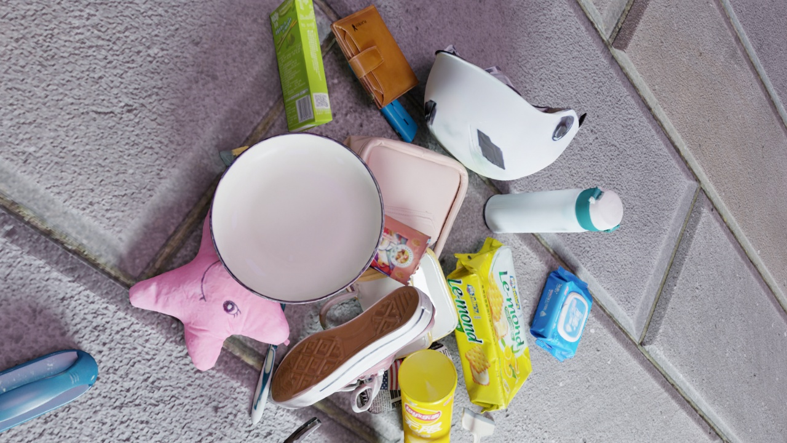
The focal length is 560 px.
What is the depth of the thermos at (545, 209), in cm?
87.1
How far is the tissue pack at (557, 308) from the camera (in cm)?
101.3
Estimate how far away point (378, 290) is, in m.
0.741
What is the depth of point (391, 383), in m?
0.791
